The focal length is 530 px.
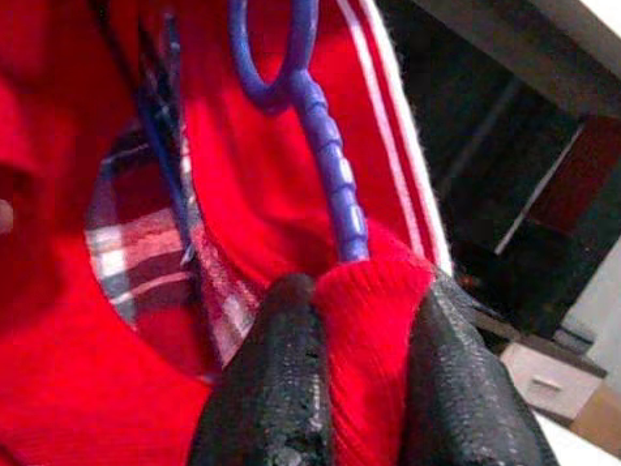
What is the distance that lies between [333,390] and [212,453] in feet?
0.05

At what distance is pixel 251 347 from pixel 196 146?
2.92 inches

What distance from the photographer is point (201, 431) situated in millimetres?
63

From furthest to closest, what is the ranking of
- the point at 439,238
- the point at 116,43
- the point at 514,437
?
the point at 116,43, the point at 439,238, the point at 514,437

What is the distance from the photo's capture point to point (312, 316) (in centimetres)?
7.1

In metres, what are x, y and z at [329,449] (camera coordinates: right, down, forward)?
(0.002, 0.025, 0.060)

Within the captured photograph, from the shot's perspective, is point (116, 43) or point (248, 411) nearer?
point (248, 411)

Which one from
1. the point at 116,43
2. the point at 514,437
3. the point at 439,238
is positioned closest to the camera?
the point at 514,437

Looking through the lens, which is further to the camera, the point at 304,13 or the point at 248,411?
the point at 304,13

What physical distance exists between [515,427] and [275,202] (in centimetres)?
6.9

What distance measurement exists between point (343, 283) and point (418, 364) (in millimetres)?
14

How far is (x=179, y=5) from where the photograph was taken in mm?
140

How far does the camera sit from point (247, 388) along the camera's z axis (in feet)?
0.20

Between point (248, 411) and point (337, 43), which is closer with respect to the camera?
point (248, 411)

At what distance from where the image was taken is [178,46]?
0.14m

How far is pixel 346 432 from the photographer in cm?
6.5

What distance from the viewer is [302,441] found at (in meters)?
0.06

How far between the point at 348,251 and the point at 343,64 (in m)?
0.04

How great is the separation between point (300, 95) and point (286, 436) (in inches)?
2.52

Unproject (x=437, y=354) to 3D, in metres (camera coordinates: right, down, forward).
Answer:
(0.016, 0.015, 0.065)

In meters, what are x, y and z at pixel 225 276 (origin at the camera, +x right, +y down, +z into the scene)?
(-0.019, 0.010, 0.118)

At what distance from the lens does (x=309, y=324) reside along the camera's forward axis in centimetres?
7.0

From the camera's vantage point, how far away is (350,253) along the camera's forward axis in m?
0.08
